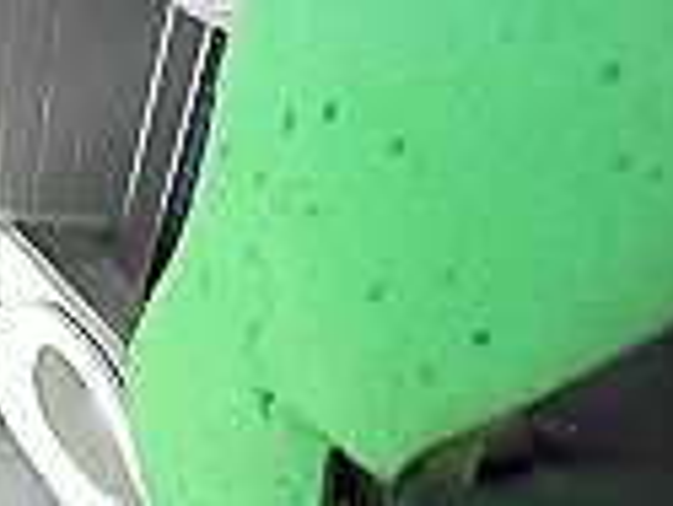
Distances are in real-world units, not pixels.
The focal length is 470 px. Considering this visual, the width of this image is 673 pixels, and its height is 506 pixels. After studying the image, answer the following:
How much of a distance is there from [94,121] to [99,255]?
1.138 feet

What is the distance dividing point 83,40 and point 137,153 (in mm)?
289

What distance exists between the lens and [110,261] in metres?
1.150

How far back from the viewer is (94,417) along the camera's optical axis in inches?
35.32

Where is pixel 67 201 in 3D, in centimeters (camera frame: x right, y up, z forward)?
(-61.4, 11.7, 101.2)

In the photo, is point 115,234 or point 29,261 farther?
point 115,234

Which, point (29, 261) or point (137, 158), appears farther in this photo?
point (137, 158)

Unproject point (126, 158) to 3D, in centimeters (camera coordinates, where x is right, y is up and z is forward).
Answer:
(-50.0, 22.5, 107.4)

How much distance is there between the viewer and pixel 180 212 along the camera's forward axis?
120.3 cm

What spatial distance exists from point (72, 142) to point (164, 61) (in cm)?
27.1

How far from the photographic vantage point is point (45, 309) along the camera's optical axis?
0.767 meters

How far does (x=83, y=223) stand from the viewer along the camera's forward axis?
1047 millimetres

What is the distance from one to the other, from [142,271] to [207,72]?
599 mm

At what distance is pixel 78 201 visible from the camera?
1.033m

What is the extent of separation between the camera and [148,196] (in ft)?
3.895

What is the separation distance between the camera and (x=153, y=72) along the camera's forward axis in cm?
100.9

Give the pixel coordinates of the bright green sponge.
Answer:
(449, 201)
